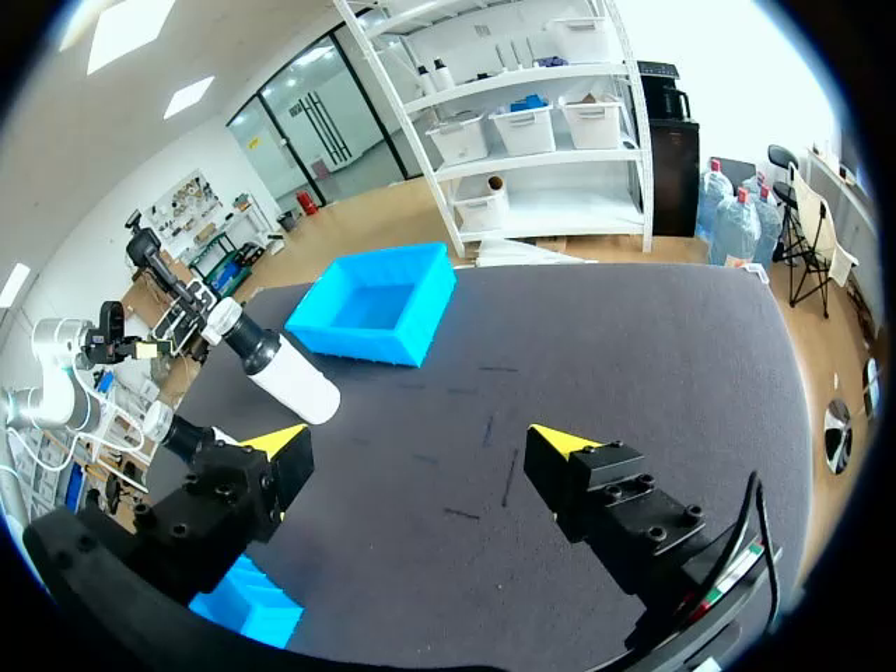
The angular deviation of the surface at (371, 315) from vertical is 90 deg.
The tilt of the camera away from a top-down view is 44 deg.
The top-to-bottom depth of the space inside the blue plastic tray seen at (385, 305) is 6.8 centimeters.
